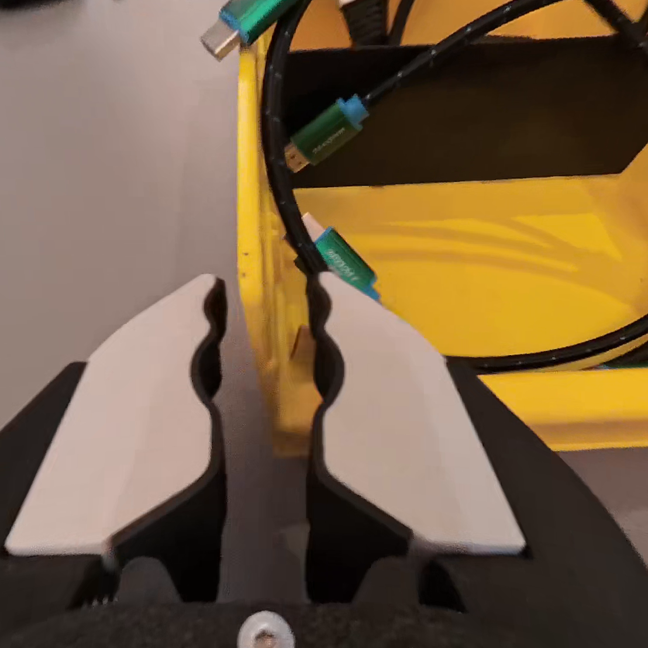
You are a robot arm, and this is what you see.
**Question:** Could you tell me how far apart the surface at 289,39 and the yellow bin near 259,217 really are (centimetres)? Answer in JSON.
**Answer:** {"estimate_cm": 7.4}

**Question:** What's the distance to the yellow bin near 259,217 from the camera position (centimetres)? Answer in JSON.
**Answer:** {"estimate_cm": 11.2}

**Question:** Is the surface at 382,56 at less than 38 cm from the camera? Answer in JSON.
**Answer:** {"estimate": true}

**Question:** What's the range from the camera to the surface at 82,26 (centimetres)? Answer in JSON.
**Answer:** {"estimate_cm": 34.2}

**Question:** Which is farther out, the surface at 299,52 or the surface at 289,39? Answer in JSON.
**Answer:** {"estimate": "surface at 299,52"}

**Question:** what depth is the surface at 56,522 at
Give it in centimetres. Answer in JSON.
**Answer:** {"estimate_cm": 6.1}

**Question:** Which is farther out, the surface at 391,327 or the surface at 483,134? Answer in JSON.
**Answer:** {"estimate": "surface at 483,134"}

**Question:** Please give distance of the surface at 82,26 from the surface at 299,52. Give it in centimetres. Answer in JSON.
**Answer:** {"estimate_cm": 26.4}

